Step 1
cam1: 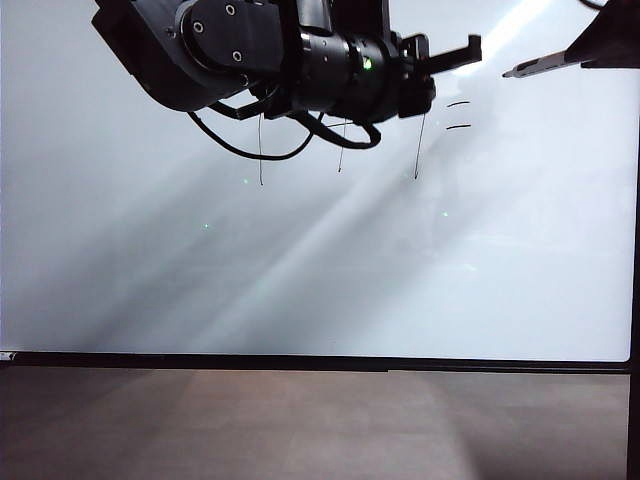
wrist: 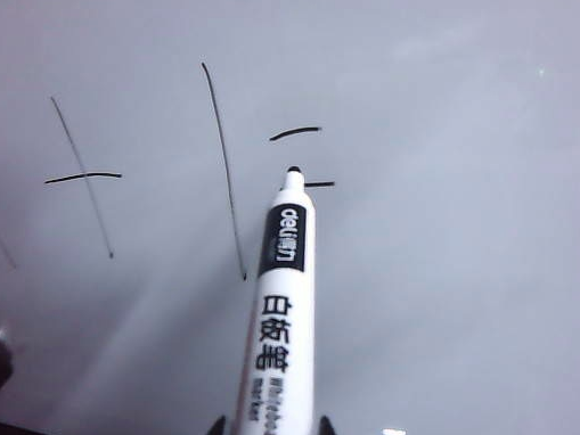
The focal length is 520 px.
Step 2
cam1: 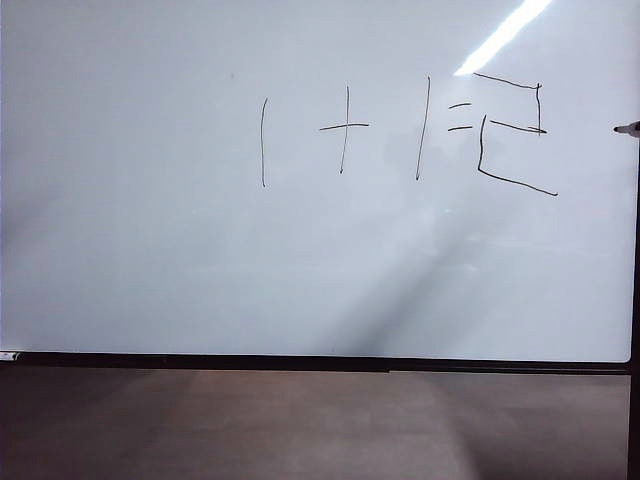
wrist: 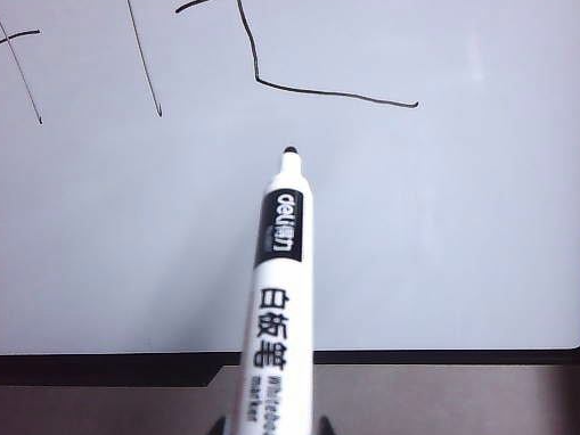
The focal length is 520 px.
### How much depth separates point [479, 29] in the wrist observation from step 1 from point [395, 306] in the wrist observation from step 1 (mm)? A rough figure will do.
85 mm

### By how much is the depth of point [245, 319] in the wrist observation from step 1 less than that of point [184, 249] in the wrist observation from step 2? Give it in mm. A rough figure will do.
100 mm

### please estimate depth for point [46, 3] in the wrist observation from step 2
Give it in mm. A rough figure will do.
343 mm

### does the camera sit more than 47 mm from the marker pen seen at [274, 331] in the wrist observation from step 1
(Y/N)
Y

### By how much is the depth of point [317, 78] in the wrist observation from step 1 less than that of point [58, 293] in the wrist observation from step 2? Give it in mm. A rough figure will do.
263 mm

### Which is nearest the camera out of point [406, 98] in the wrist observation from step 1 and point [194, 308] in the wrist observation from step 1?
Point [406, 98] in the wrist observation from step 1

